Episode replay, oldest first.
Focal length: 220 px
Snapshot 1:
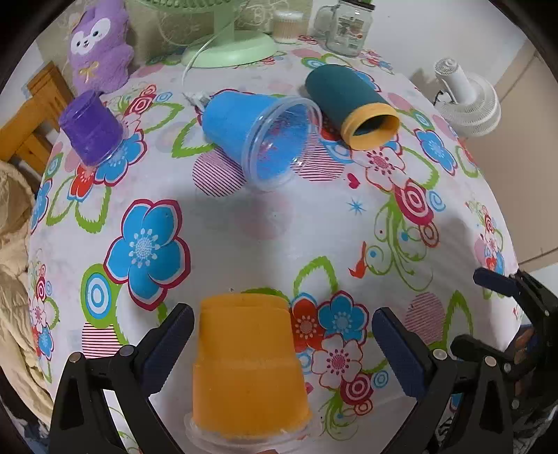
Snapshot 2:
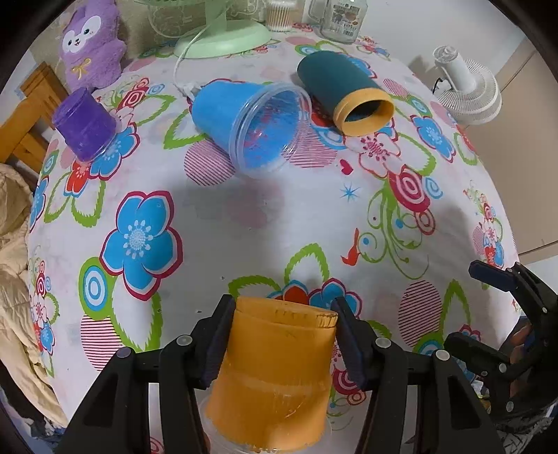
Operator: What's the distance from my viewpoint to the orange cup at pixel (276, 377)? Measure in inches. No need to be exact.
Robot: That's 3 in.
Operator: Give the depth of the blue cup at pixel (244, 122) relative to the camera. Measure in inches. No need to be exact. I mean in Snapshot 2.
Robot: 4 in.
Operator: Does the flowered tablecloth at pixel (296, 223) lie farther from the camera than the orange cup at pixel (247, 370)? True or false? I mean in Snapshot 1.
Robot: True.
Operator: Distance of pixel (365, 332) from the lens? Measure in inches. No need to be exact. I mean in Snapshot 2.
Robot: It's roughly 3 in from the lens.
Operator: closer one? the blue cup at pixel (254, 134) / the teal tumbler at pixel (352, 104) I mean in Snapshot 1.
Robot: The blue cup is nearer.
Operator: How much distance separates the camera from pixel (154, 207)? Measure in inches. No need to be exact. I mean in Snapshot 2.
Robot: Roughly 6 in from the viewpoint.
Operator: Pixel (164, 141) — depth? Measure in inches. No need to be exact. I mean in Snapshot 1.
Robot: It's roughly 7 in from the lens.
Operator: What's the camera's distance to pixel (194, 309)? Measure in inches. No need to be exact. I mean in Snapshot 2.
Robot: I'd estimate 6 in.
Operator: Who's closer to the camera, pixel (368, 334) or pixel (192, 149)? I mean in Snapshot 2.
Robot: That would be pixel (368, 334).
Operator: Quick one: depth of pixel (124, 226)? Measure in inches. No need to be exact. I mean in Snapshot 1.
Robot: Roughly 6 in from the viewpoint.
